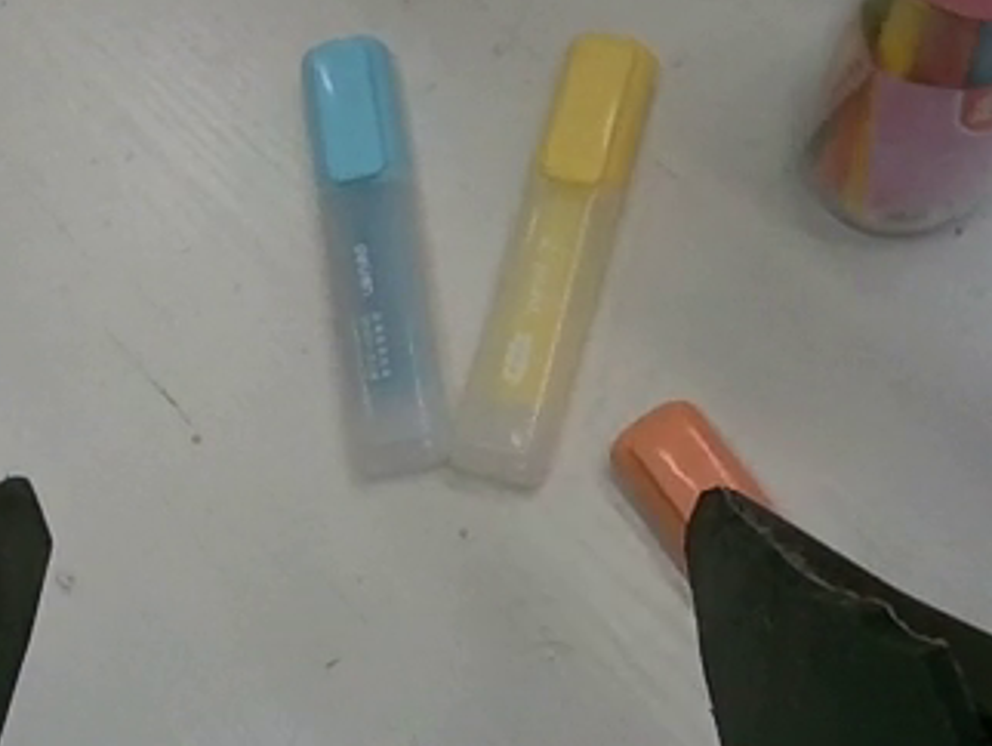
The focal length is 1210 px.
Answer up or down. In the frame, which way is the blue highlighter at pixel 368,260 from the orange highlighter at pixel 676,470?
up
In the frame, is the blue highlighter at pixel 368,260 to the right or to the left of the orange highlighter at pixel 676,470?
left
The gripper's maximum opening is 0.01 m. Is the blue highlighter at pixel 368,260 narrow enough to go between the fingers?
no
